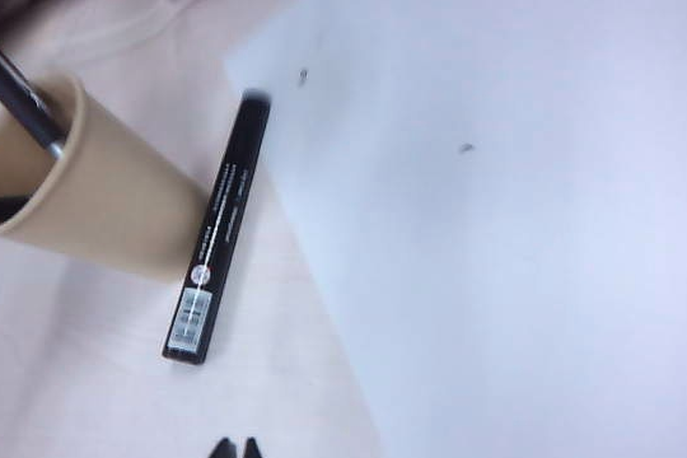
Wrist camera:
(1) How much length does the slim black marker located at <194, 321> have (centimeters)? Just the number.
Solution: 13.7
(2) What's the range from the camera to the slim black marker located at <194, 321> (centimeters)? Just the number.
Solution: 25.0
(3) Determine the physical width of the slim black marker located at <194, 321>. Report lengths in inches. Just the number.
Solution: 0.6
